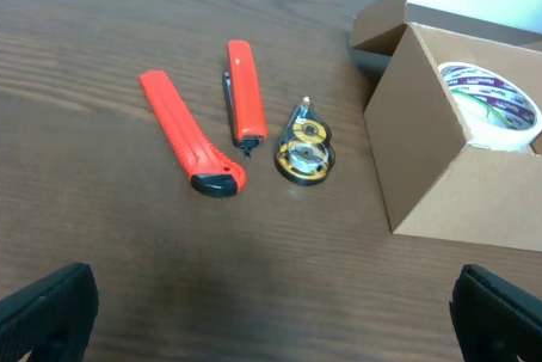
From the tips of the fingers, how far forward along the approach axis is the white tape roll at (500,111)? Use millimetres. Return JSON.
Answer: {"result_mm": 217}
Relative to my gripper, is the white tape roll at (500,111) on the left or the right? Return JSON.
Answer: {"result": "right"}
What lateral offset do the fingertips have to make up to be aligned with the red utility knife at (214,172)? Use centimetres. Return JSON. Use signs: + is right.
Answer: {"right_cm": -3.9}
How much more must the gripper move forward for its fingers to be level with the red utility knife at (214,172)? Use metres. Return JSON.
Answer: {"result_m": 0.162}
